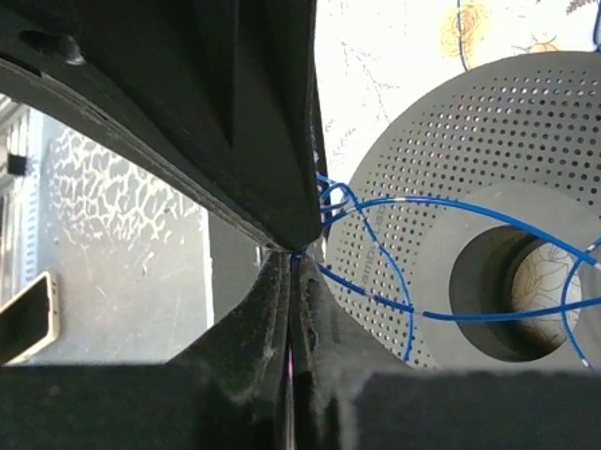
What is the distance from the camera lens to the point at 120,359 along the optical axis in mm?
549

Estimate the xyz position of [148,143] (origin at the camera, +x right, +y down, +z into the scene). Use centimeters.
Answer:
(-3.0, -1.6, 11.2)

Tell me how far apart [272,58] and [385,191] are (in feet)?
0.524

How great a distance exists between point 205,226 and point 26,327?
0.337 metres

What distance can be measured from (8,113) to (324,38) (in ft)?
1.937

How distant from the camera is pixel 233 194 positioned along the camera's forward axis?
0.418ft

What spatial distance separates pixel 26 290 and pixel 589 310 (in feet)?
2.131

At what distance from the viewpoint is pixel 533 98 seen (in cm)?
23.8

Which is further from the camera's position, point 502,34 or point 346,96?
point 346,96

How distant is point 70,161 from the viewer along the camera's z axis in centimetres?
68.0

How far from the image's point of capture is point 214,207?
13.5 cm

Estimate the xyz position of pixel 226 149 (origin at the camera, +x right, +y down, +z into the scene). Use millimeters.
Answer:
(-16, -16, 124)

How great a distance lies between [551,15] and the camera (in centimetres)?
30.3

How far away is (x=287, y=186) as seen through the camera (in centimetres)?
13.8

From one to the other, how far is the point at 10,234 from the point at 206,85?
76.6 centimetres

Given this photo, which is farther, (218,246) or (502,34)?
(218,246)

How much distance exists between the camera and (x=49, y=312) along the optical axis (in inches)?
25.43

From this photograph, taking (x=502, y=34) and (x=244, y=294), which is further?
(x=244, y=294)

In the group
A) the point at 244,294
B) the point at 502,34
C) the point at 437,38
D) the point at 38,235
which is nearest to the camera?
the point at 502,34

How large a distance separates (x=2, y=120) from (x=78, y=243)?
32.1 centimetres

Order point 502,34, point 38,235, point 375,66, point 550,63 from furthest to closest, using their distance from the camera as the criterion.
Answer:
1. point 38,235
2. point 375,66
3. point 502,34
4. point 550,63

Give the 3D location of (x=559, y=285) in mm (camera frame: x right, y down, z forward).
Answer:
(127, 29, 286)

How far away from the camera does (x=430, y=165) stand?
10.57 inches
